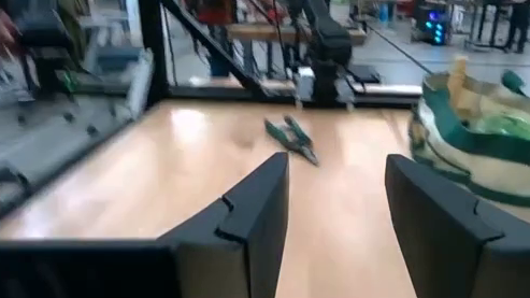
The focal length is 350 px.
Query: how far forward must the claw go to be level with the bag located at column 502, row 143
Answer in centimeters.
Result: 13.8
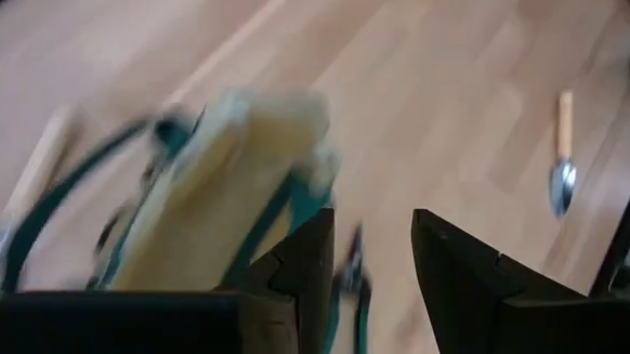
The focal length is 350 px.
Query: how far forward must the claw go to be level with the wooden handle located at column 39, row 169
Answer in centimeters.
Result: 17.6
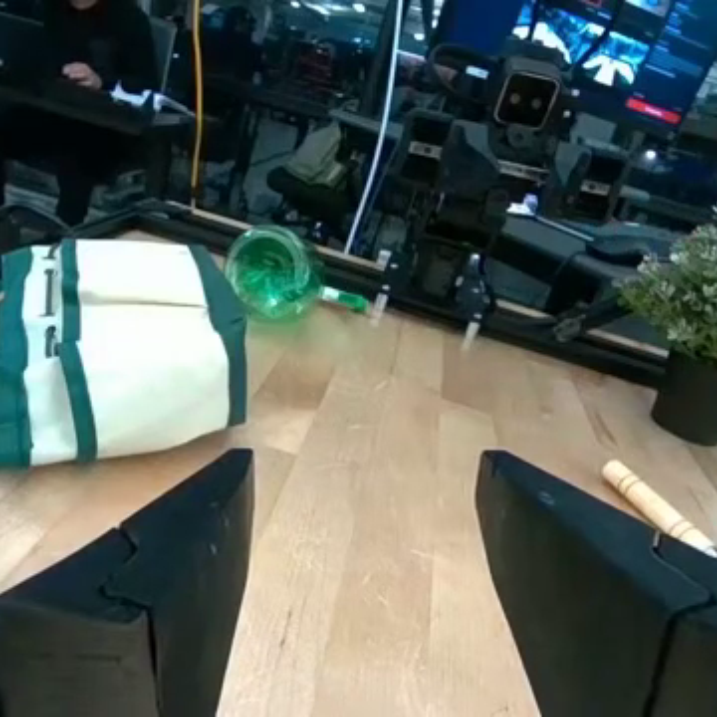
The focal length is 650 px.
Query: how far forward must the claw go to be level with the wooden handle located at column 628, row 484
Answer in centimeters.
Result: 32.4
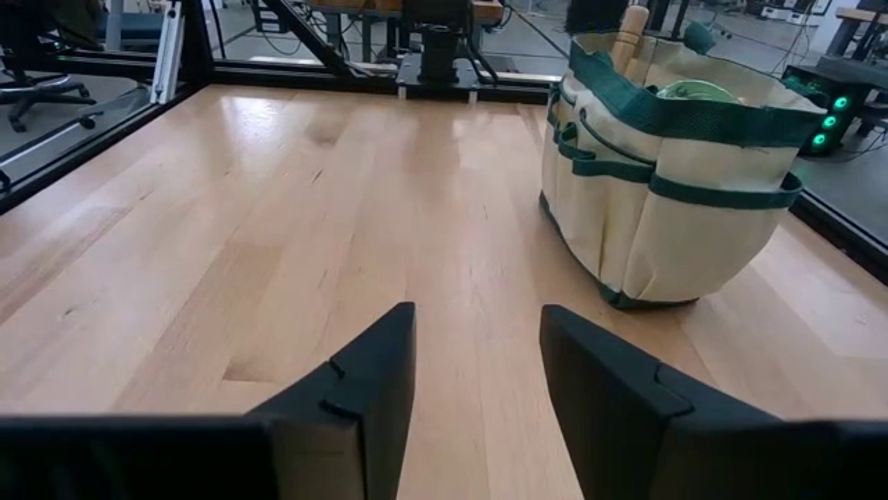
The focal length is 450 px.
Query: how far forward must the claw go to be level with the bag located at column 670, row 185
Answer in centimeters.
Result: 14.6
